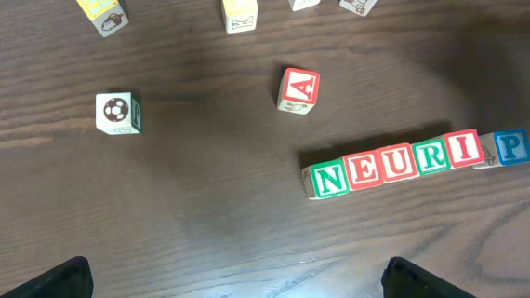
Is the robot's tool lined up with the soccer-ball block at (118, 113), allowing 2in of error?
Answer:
No
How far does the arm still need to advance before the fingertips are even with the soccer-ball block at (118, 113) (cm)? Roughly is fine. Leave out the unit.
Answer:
18
